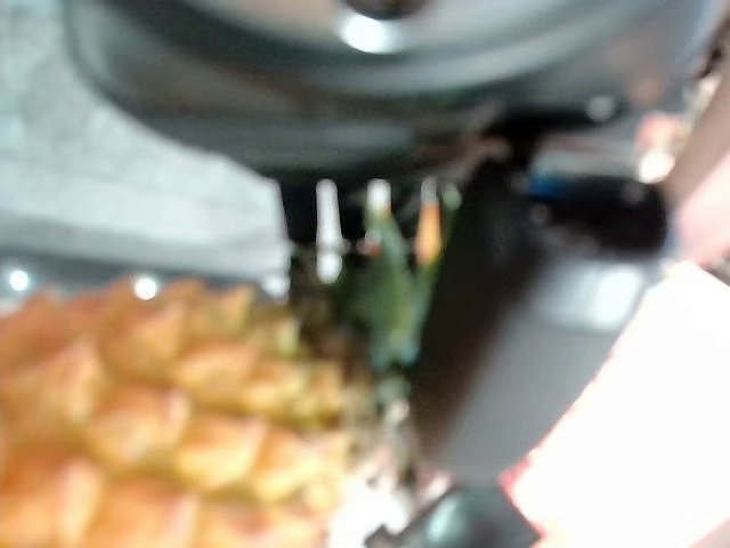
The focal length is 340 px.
Prompt: Quick one: depth of pixel (129,418)?
Response: 9.2 centimeters

Prompt: Quick one: depth of pixel (237,499)?
Response: 10.4 centimeters

Prompt: Quick one: depth of pixel (8,381)?
Response: 8.9 centimeters

Prompt: Quick one: depth of pixel (420,87)?
Response: 9.9 centimeters

Prompt: Quick one: depth of pixel (97,46)?
Response: 9.6 centimeters

Prompt: Quick one: depth of pixel (253,62)?
Response: 9.6 centimeters

Prompt: From the camera, how far is pixel (26,464)?
Response: 7.9 centimeters

